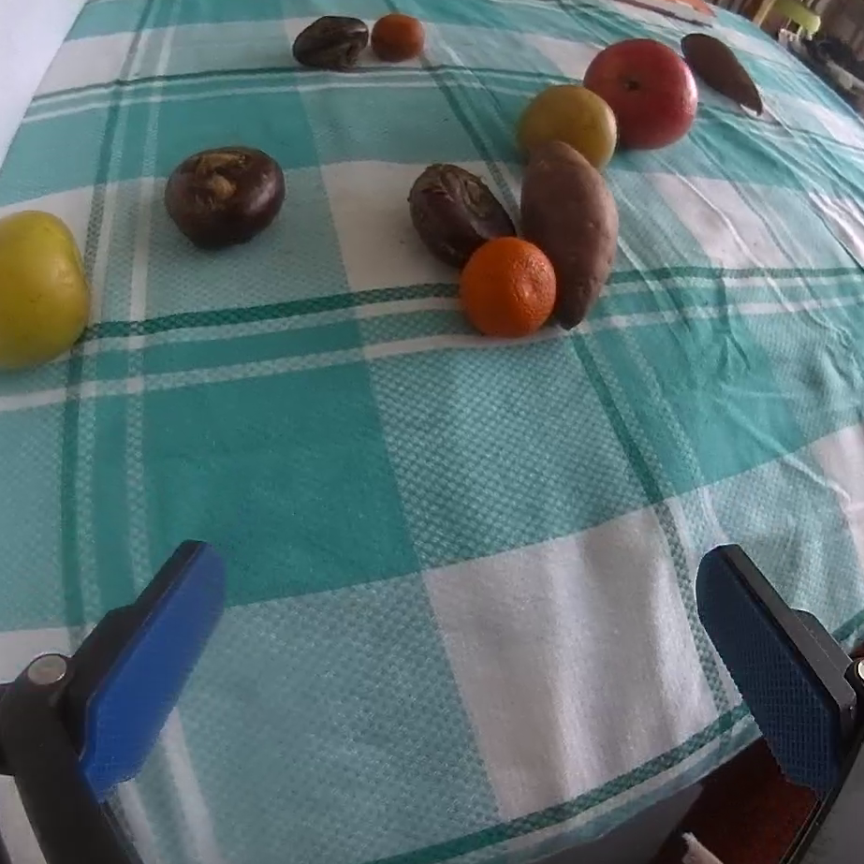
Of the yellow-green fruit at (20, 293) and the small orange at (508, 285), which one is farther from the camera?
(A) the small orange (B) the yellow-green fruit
(A) the small orange
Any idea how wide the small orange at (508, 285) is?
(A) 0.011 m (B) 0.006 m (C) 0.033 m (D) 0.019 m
(C) 0.033 m
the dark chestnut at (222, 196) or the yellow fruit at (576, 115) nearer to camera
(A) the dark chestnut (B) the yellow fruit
(A) the dark chestnut
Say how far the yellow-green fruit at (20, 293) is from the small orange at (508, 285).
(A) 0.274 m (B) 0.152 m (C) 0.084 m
(B) 0.152 m
